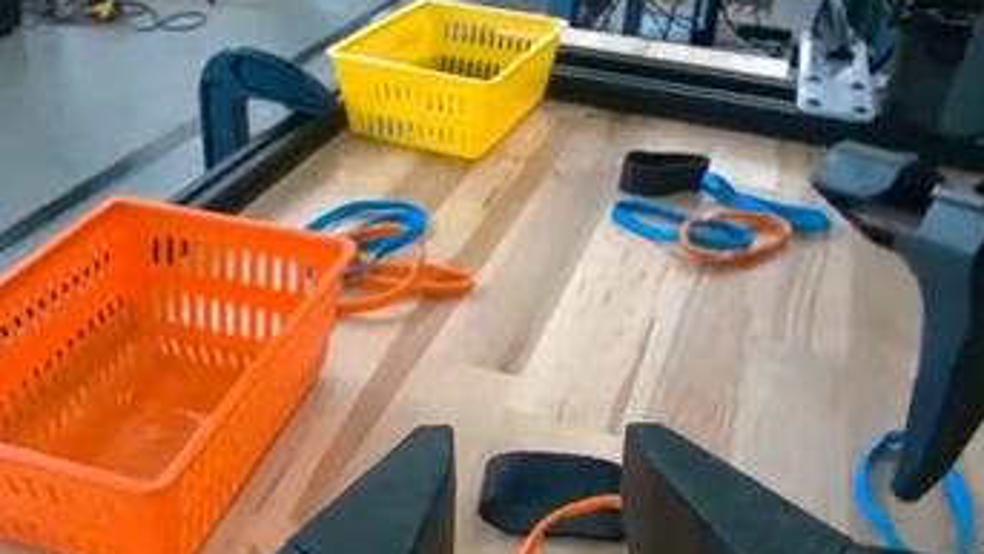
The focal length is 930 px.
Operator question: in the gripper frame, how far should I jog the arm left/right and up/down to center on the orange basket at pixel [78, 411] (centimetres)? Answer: 16.1 centimetres left; 10.5 centimetres down
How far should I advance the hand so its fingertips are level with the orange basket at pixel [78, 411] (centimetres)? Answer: approximately 22.7 centimetres
